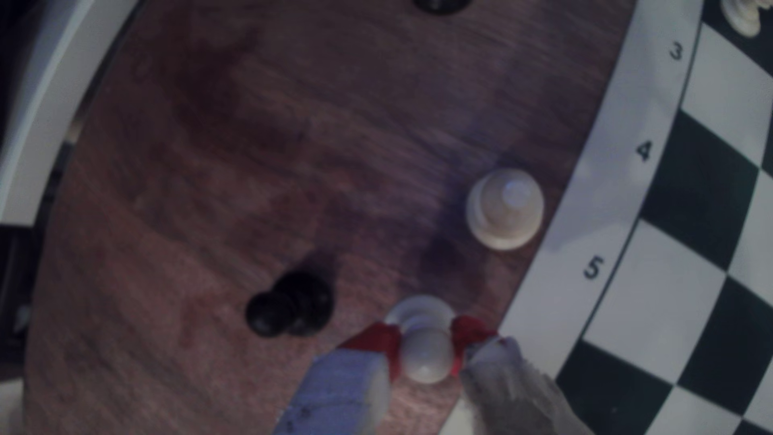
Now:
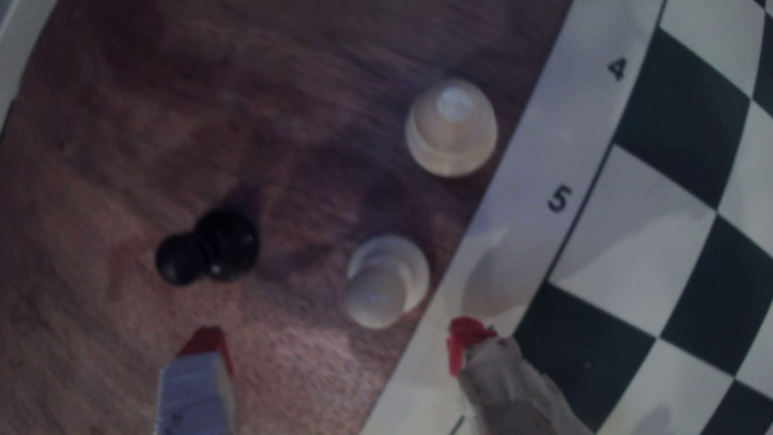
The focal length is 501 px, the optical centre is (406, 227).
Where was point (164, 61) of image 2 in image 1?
[240, 131]
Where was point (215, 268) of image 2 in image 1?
[297, 324]
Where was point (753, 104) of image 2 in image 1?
[761, 173]
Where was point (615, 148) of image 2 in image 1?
[641, 221]
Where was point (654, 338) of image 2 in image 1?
[671, 386]
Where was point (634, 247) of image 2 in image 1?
[656, 307]
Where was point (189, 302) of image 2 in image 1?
[263, 352]
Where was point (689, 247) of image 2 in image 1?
[703, 305]
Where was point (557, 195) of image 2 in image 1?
[591, 264]
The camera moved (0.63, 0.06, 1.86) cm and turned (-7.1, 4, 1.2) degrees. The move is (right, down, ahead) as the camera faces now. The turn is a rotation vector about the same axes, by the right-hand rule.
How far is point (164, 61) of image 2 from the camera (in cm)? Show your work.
Match in image 1: (240, 131)
Lens distortion: too large to triangulate
Depth ≈ 11.5 cm
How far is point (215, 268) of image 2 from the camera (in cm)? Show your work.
Match in image 1: (297, 324)
Lens distortion: too large to triangulate
Depth ≈ 10.5 cm
